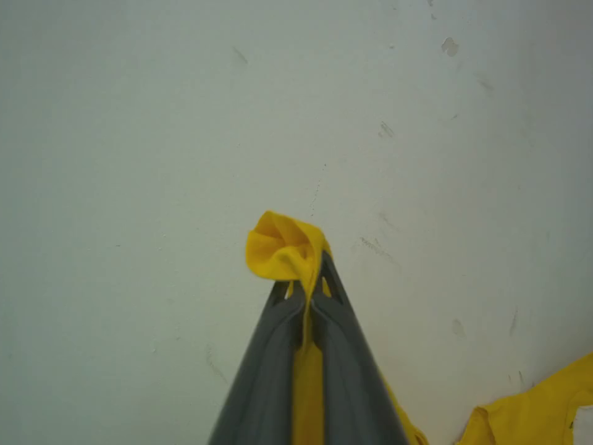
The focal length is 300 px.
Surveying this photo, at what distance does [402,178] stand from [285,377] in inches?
7.77

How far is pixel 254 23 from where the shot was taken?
0.712ft

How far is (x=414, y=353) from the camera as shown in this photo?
0.229m

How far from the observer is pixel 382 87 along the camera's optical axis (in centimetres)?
22.8

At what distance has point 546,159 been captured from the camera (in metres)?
0.248

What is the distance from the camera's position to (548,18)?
0.866 feet

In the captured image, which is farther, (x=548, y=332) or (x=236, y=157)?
(x=548, y=332)

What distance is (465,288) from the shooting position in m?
0.236

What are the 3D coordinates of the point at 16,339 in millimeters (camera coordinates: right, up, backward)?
(-174, -72, -195)

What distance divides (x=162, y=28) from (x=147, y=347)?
0.216 m

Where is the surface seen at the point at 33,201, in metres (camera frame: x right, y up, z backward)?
(-0.164, 0.013, -0.196)

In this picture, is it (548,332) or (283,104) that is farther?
(548,332)

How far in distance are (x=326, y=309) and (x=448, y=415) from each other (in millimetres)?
234

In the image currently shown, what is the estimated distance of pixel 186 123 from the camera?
0.208m

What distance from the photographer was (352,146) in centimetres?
22.4

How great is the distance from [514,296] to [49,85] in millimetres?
374
